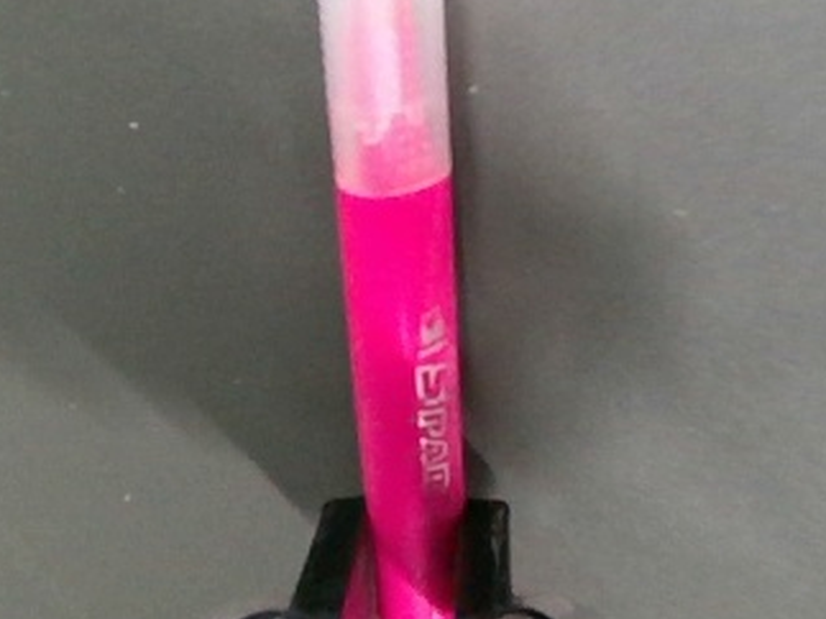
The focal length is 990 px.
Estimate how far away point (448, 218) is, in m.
0.13
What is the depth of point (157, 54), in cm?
13.9
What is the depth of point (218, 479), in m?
0.17
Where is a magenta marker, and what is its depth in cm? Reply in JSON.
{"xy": [405, 344], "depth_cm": 13.2}
